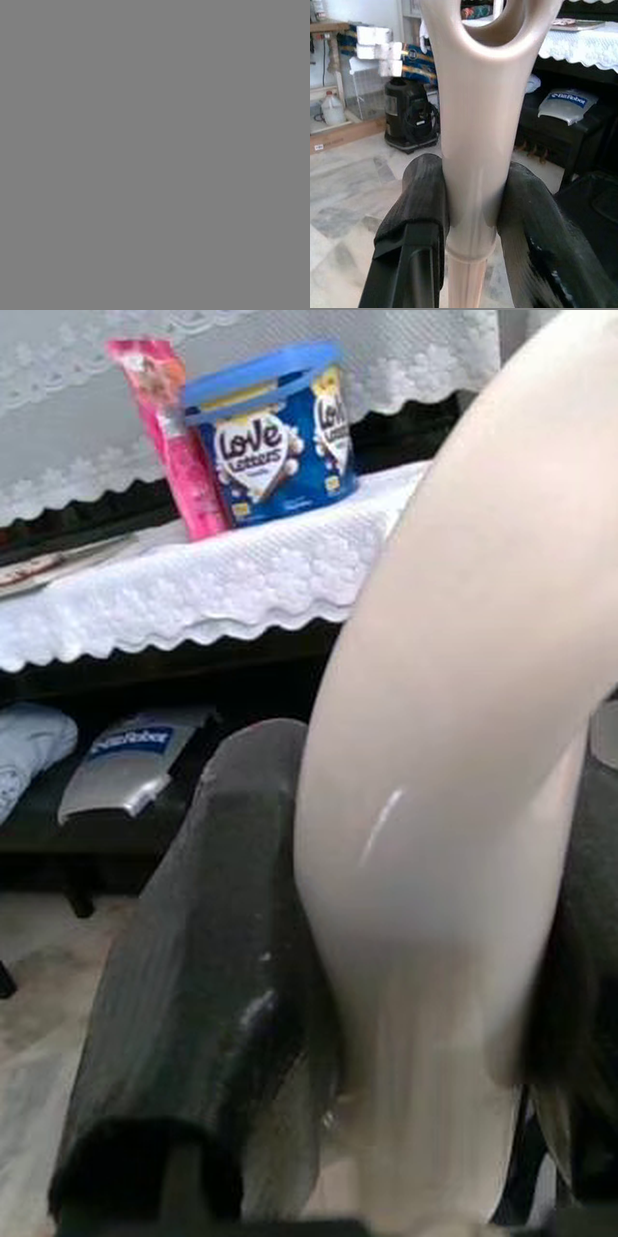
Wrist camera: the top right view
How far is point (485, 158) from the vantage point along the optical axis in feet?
0.24

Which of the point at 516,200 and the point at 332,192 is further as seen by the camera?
the point at 332,192

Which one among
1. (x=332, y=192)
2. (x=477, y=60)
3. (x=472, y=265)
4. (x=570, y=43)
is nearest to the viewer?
(x=477, y=60)

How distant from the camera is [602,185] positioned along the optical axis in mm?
1018

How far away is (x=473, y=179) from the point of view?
77mm

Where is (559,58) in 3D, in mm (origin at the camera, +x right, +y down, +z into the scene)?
(352, -353, 988)

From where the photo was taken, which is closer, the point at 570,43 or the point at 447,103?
the point at 447,103

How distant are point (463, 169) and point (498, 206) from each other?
0.80 inches

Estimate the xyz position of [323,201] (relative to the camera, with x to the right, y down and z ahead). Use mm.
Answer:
(-657, 224, 1197)

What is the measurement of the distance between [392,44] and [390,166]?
0.69 metres

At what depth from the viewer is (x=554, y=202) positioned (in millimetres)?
71

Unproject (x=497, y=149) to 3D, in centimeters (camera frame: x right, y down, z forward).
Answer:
(0.9, -0.1, 7.2)

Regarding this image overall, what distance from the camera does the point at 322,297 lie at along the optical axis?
83.8 cm

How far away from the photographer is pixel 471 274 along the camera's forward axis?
0.12 meters

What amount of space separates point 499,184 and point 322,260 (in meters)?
1.08

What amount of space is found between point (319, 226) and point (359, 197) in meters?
0.21

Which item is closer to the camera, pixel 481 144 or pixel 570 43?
pixel 481 144

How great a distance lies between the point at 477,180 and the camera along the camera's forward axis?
0.08 meters

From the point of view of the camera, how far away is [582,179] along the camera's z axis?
1.05 meters

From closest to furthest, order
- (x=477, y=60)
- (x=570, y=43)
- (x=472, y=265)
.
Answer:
(x=477, y=60), (x=472, y=265), (x=570, y=43)

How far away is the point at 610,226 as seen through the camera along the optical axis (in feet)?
2.81

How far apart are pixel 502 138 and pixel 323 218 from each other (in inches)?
48.96

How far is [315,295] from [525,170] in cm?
101.8
